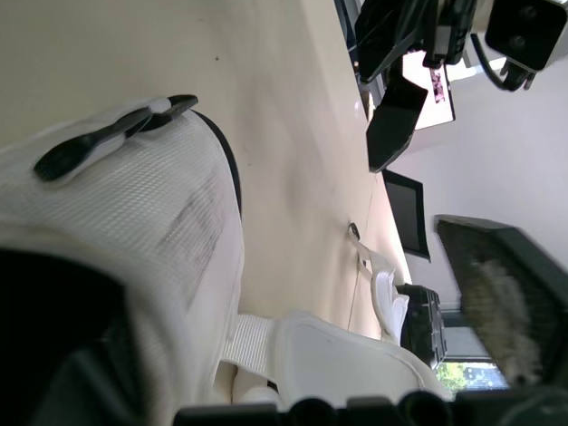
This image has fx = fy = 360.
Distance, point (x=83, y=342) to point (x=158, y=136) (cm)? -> 6.7 cm
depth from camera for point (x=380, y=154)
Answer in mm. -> 209 mm
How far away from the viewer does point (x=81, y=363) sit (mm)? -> 60 mm
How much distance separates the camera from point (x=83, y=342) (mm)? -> 63 mm
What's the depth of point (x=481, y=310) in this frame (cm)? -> 8.0 cm
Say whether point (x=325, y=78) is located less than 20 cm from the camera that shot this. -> No
